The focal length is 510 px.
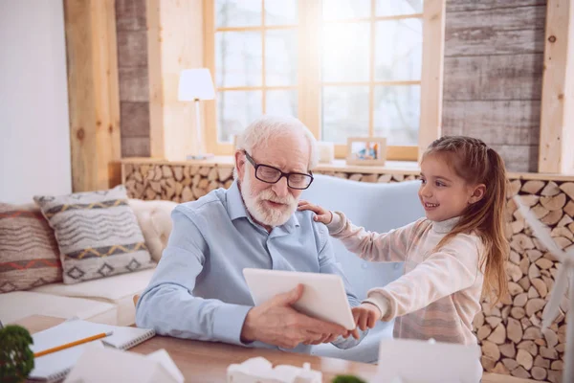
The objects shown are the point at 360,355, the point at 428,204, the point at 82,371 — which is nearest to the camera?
the point at 82,371

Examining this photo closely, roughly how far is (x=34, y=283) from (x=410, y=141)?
235 centimetres

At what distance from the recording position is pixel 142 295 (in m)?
1.33

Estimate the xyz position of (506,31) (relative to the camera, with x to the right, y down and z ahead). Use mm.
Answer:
(1122, -819, 2586)

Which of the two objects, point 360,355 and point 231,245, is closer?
point 231,245

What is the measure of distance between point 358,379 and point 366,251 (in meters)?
1.07

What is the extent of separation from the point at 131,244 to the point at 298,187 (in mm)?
1564

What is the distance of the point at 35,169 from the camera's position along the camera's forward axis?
3.19m

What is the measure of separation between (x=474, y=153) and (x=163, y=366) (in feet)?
3.54

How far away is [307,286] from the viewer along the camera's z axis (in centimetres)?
103

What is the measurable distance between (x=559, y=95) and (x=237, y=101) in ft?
6.94

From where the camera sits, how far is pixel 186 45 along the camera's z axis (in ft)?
11.8

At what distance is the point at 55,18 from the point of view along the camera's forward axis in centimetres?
333

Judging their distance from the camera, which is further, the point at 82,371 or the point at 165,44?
the point at 165,44

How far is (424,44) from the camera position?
2885mm

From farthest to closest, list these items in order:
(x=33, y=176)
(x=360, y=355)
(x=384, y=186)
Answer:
(x=33, y=176)
(x=384, y=186)
(x=360, y=355)

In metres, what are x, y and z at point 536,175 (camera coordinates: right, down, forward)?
(1.23, -0.08, 2.49)

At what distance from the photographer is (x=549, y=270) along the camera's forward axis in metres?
2.50

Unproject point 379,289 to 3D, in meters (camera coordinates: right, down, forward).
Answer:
(0.21, 0.22, 1.16)

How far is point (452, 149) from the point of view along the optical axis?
4.92ft

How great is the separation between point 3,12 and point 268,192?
238 cm

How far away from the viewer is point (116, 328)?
1.24 meters
